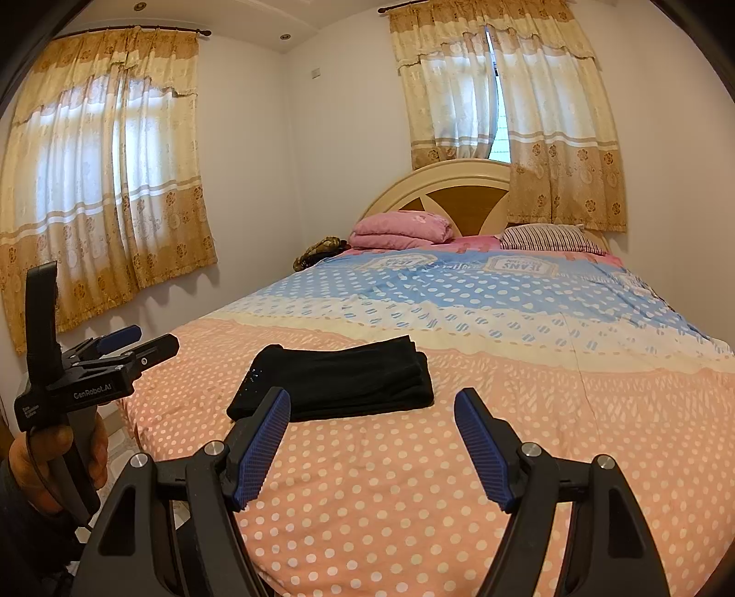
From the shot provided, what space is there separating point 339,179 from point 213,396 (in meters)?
2.055

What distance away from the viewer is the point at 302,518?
21.5 centimetres

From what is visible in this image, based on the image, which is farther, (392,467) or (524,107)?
(524,107)

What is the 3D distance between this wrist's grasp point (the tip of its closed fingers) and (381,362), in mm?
288

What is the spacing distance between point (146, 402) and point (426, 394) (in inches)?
20.53

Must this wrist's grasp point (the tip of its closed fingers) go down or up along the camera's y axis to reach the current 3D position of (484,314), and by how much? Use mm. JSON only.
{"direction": "up", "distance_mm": 42}

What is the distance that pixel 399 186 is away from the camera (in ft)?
6.012

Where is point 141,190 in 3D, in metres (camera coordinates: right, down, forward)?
(-1.306, -0.725, 1.100)

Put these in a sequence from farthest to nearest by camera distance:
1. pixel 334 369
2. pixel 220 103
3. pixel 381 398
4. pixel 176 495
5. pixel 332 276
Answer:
pixel 220 103 > pixel 332 276 > pixel 334 369 > pixel 381 398 > pixel 176 495

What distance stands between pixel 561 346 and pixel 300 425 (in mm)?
466

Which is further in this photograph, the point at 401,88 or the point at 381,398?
the point at 401,88

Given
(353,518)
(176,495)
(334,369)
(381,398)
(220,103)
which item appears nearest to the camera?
(176,495)

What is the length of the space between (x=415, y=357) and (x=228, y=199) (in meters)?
1.878

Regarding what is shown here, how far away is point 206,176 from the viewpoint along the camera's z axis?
4.888ft

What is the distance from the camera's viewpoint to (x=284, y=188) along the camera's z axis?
212.7 centimetres

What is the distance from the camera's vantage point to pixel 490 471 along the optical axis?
0.249 ft

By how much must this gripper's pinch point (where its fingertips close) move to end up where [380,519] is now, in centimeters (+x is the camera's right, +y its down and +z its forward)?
(0.9, 14.6, 7.9)

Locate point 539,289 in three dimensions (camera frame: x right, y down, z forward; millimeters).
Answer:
(494, -81, 717)

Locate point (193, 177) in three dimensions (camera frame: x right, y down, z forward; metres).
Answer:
(-1.117, -0.888, 1.377)

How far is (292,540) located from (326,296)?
74.9cm

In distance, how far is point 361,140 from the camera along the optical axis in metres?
1.863

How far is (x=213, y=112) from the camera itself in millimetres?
1399

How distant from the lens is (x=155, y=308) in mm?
1328

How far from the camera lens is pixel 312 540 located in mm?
192

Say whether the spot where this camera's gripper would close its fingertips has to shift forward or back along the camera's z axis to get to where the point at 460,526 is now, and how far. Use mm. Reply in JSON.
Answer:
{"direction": "forward", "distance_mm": 58}

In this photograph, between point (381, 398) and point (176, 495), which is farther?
point (381, 398)

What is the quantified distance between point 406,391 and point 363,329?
0.281 metres
